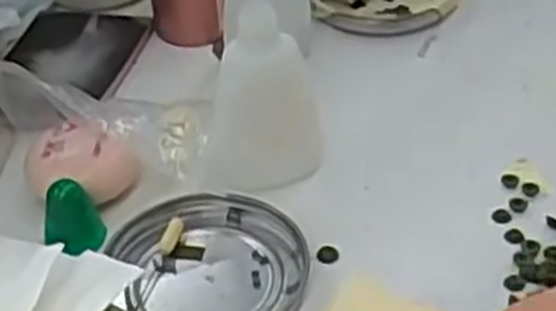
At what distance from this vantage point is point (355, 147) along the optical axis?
0.431 meters

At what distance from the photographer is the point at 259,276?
0.365 m

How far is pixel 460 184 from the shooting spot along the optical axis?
40.4 centimetres

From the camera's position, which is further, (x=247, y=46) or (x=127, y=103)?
(x=127, y=103)

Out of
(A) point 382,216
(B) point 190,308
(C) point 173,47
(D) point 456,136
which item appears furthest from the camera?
(C) point 173,47

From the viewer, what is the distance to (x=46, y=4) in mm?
533

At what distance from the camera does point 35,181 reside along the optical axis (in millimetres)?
401

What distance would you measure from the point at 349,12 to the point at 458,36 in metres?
0.057

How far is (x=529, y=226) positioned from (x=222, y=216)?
12.2cm

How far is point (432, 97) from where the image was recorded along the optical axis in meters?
0.463

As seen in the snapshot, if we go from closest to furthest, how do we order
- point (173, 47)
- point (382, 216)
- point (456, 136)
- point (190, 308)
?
1. point (190, 308)
2. point (382, 216)
3. point (456, 136)
4. point (173, 47)

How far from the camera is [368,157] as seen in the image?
16.82 inches

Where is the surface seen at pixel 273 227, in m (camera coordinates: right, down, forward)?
(-0.002, 0.029, 0.380)

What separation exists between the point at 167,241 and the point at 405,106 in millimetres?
145

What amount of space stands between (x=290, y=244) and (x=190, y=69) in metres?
0.145

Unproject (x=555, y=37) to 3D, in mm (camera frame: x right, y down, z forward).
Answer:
(141, -60, 491)

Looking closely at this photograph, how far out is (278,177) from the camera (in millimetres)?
397

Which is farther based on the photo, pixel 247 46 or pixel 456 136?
pixel 456 136

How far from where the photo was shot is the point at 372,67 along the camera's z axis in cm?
47.3

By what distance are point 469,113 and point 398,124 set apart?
3.4cm

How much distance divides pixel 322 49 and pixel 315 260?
150 millimetres

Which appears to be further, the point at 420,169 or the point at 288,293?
the point at 420,169

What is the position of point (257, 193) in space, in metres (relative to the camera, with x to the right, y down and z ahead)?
(-0.008, 0.016, 0.400)
